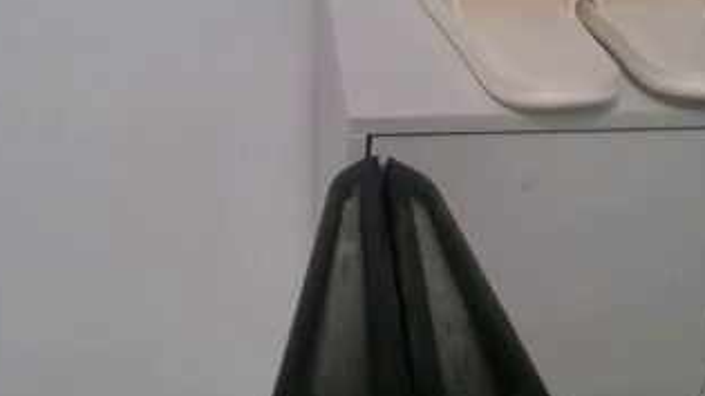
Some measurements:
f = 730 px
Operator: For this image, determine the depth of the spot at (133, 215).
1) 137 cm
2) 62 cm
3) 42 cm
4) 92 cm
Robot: 2) 62 cm
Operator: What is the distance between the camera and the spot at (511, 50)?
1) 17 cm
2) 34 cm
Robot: 2) 34 cm
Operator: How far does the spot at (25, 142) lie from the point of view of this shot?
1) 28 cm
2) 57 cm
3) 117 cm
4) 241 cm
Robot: 2) 57 cm
